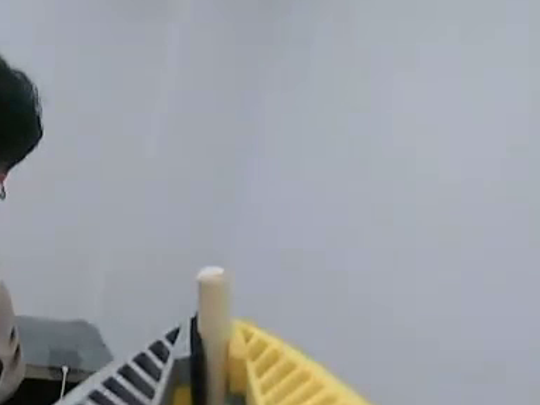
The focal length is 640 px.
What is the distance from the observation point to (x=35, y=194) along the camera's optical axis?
5.142 ft

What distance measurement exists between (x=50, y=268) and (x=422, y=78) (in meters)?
1.034

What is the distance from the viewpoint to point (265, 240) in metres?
1.374

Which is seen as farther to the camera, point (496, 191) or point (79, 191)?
point (79, 191)

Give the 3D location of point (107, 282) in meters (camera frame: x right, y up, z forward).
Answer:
(-0.419, -0.208, 1.637)

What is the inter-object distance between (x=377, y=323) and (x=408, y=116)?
0.340 m

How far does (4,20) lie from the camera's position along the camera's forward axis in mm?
1512

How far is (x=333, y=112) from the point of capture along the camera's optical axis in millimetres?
1235

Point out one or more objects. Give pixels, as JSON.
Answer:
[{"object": "wooden chopstick", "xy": [213, 381]}]

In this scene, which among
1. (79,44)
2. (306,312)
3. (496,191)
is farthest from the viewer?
(79,44)

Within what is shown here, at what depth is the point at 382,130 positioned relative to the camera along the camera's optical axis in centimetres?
110.4

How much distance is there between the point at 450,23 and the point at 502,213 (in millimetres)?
323

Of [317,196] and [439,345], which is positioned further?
[317,196]

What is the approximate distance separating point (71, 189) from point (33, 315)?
1.087ft

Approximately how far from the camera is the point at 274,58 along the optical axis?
1.448 m

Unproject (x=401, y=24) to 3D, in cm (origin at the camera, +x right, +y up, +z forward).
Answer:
(22.1, 29.9, 110.3)

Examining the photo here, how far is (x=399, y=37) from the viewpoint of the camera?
110.2 cm

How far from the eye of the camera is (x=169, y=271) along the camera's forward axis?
61.47 inches
